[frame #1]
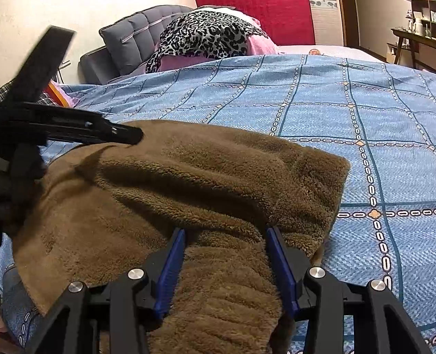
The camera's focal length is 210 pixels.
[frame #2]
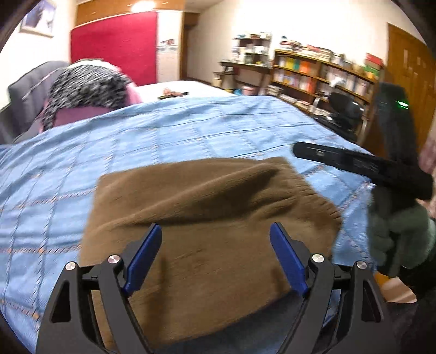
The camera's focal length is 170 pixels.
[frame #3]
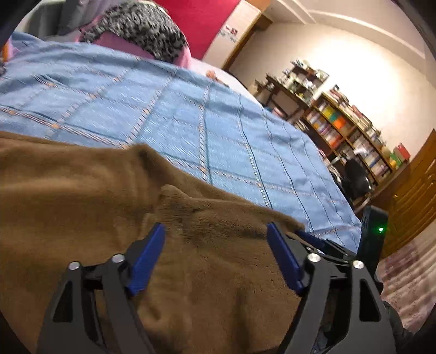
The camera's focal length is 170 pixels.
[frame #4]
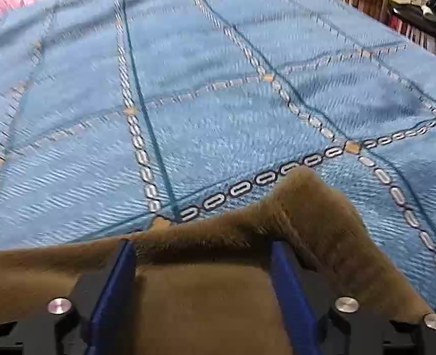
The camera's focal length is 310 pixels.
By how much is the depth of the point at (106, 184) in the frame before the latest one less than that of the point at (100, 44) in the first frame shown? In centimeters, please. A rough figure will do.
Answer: 109 centimeters
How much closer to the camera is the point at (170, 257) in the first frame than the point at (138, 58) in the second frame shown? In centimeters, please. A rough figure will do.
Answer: 228 centimeters
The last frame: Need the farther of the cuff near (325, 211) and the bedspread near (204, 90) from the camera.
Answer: The bedspread
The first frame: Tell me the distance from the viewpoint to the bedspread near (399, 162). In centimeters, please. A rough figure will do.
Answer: 19 centimeters
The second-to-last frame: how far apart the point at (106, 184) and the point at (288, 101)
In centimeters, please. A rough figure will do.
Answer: 346 centimeters
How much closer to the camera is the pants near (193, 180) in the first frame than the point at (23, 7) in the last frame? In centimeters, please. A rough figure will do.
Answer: 33 centimeters
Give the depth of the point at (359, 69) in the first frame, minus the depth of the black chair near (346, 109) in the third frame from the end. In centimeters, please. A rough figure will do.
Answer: -79 centimeters
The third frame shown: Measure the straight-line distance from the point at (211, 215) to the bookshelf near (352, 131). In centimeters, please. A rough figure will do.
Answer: 243 centimeters
